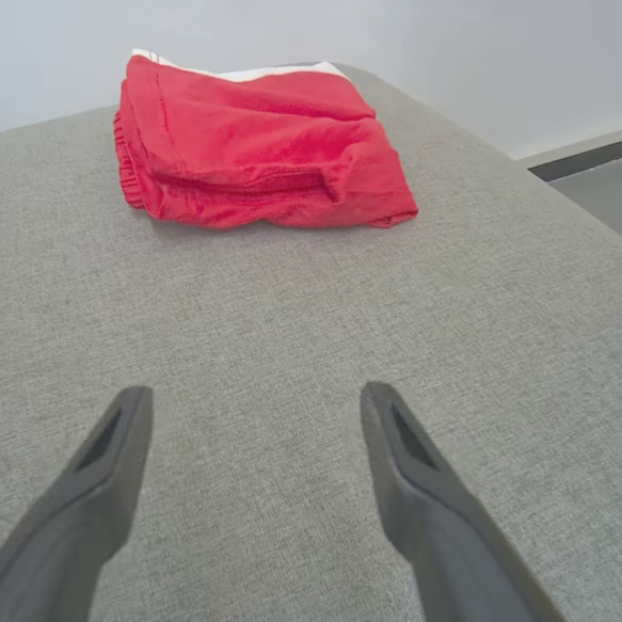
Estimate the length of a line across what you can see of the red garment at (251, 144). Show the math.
True span ~ 15.4 cm
Edge pixels: (116, 137), (396, 153)
Span in the image = sqrt((396 - 116)**2 + (153 - 137)**2) = 280 px
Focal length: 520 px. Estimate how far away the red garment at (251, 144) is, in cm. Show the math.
Depth = focal length * true span / span in the image = 520 * 15.4 / 280 = 28.6 cm
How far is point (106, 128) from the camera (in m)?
0.388
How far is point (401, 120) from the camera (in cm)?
38.4
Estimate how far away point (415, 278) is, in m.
0.255
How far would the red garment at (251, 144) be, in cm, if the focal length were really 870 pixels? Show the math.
Depth = focal length * true span / span in the image = 870 * 15.4 / 280 = 47.9 cm
